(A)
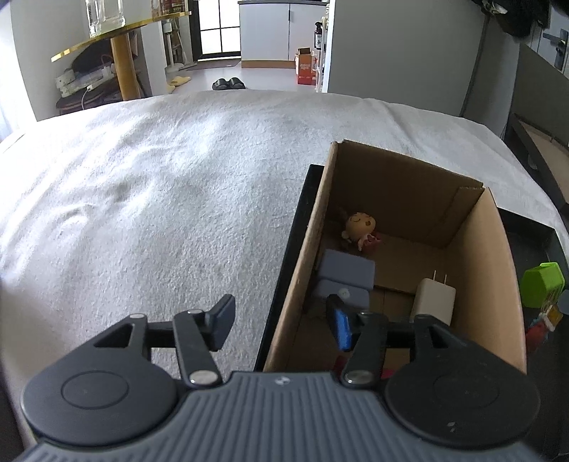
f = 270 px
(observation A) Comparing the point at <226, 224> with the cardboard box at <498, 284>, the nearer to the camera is the cardboard box at <498, 284>.
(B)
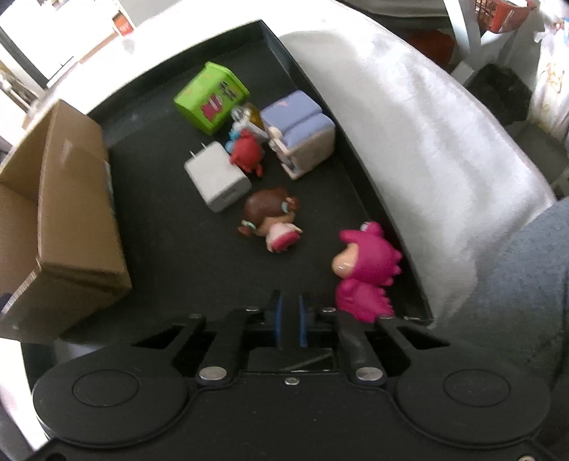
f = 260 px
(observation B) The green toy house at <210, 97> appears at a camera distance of 18.7 centimetres.
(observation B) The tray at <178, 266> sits 18.8 centimetres from the camera.
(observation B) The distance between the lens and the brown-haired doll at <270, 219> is 16.7 centimetres.
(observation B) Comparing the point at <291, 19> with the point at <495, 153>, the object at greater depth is the point at <291, 19>.
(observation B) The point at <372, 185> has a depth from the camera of 15.5 centimetres.
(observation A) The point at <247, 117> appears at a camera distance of 47.5 centimetres.
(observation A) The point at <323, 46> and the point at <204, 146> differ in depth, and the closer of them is the point at <204, 146>.
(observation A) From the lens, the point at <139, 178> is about 34.1 centimetres away.
